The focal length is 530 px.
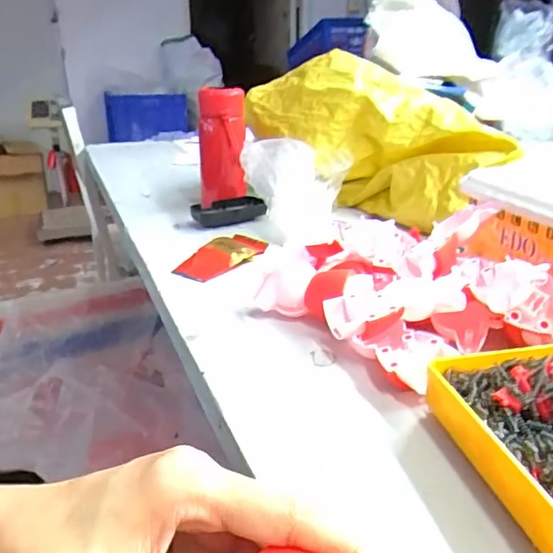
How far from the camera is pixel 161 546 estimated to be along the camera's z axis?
177mm

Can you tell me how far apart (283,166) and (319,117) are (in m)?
0.129

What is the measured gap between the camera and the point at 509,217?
0.502 m

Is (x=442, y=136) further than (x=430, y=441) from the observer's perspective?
Yes

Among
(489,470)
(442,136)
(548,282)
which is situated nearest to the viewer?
(489,470)

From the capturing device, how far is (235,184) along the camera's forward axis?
0.867 m

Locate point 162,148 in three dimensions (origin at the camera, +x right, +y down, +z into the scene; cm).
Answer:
(-28.9, -32.5, 135.5)

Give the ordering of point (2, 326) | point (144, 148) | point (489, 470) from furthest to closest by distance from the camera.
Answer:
1. point (144, 148)
2. point (2, 326)
3. point (489, 470)

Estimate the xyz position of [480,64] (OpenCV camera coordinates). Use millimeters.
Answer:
(566, -589, 1480)

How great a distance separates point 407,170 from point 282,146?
0.179 m

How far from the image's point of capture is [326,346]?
1.492ft

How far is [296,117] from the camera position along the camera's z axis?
0.828 m

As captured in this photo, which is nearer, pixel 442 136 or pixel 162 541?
pixel 162 541

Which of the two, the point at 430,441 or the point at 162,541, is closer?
the point at 162,541

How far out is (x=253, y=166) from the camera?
2.477 ft

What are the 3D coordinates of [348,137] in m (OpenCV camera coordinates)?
(0.107, -0.209, 0.798)

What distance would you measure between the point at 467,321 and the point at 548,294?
0.066 m

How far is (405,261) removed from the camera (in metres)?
0.509

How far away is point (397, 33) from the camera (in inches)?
54.41

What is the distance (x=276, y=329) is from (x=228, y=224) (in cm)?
32.3

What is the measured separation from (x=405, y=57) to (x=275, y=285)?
1171 millimetres

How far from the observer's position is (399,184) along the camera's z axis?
0.757 metres
